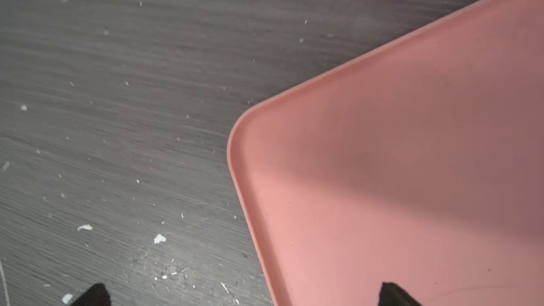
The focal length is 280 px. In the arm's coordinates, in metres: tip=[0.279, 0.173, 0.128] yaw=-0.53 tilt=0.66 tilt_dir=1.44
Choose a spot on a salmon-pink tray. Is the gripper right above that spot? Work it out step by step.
Salmon-pink tray: pixel (454, 169)
Where the gripper would land: (290, 233)
Error right in the picture ≈ 0.107 m
Error up in the picture ≈ 0.042 m
Picture right, in the arm's axes = (cos(yaw), sin(yaw)) = (cos(-0.53), sin(-0.53)) = (0.863, -0.506)
Picture up, in the arm's axes = (-sin(yaw), cos(yaw)) = (0.506, 0.863)
Move = error right × picture right + error up × picture up = 0.107 × (0.863, -0.506) + 0.042 × (0.506, 0.863) = (0.114, -0.018) m
New position = tip + move = (0.279, 0.173) + (0.114, -0.018) = (0.393, 0.155) m
Length of the move = √(0.114² + (-0.018)²) = 0.115 m
Lined up (within 0.02 m)? 0.115 ≥ 0.02, so no
